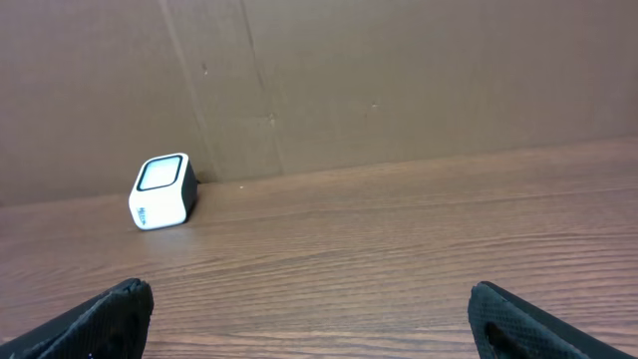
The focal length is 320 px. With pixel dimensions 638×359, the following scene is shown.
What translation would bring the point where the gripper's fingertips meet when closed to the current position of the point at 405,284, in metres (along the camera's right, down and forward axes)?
(0.094, 0.077, 0.243)

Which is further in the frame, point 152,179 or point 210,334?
point 152,179

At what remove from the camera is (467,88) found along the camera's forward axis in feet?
1.803

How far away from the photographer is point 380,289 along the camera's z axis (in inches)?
13.31

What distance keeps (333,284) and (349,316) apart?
47 millimetres

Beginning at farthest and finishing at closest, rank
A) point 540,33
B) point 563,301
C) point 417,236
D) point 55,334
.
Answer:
1. point 540,33
2. point 417,236
3. point 563,301
4. point 55,334

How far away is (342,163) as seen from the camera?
2.087 ft

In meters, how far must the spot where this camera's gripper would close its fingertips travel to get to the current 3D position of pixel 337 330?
0.234

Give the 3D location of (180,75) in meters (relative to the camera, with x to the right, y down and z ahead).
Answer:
(-0.253, -0.193, 0.603)

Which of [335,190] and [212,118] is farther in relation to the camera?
[212,118]

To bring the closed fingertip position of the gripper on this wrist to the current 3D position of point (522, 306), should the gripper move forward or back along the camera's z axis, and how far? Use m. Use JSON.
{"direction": "back", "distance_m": 0.020}

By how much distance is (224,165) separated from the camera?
2.204ft

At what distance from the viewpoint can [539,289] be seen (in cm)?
30.2

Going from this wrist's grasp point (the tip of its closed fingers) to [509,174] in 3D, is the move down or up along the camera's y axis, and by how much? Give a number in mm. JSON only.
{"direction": "up", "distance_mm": 41}

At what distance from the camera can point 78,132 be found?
68.7 cm

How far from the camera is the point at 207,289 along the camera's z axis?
1.265 ft

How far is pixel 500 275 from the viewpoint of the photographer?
326 mm

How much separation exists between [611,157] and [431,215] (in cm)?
31.8

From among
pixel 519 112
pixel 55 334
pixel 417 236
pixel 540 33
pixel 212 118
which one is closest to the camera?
pixel 55 334

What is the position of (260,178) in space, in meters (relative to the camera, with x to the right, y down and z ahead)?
(-0.114, 0.000, 0.669)

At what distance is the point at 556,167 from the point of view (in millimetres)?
498

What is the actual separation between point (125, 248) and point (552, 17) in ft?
2.474

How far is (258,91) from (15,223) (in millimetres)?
598

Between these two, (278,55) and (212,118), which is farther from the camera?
(212,118)

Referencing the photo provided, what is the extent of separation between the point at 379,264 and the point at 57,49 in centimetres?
71.0

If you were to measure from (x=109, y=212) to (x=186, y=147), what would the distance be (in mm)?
201

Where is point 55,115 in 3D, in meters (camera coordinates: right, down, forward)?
(-0.552, -0.133, 0.677)
